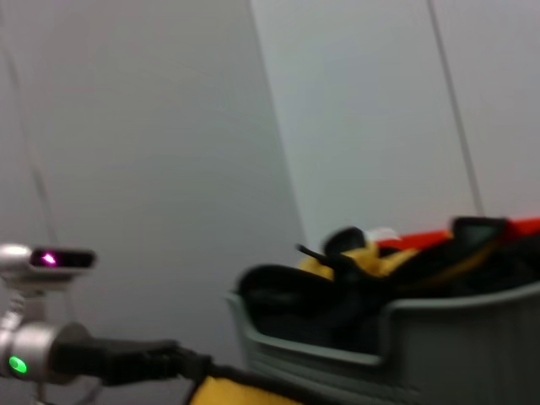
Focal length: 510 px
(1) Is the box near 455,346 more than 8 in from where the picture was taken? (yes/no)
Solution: yes
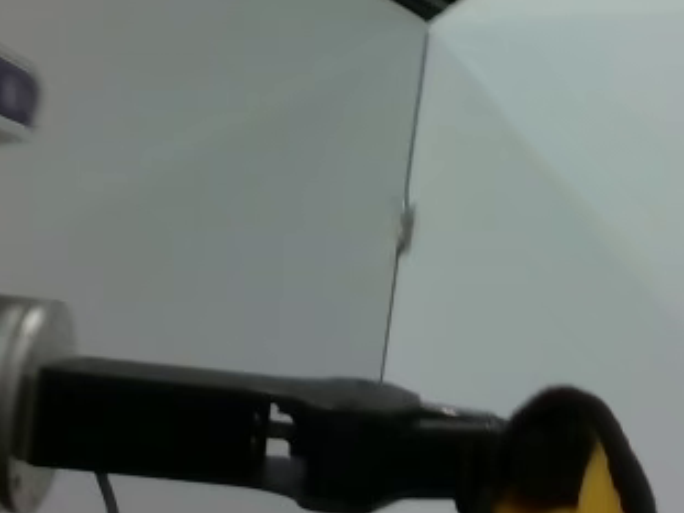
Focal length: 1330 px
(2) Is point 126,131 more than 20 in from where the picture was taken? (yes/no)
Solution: yes
